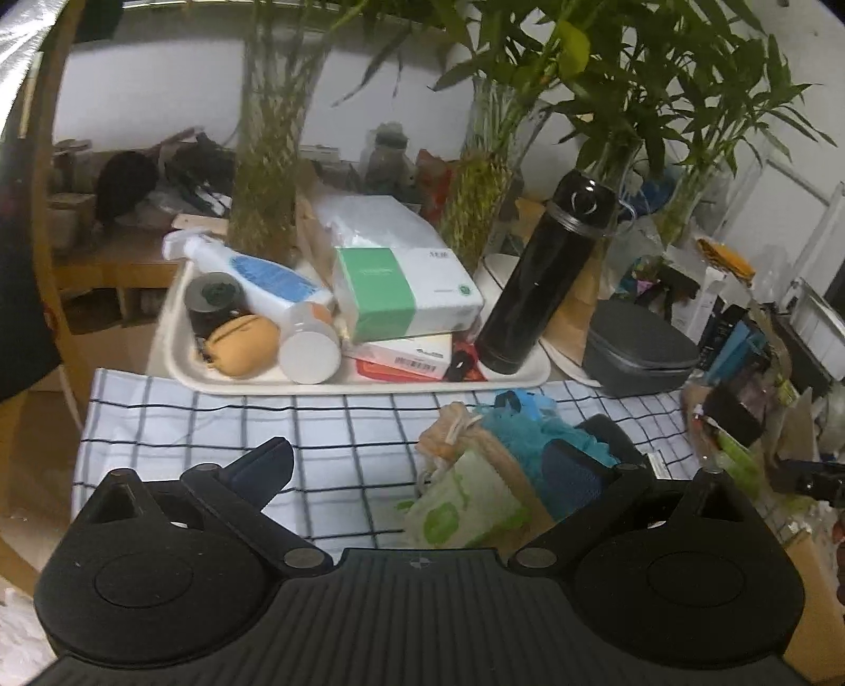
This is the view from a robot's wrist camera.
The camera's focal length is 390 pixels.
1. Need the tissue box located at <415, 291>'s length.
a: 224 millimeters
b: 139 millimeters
b
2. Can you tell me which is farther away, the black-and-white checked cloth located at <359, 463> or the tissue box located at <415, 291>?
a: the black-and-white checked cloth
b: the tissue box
b
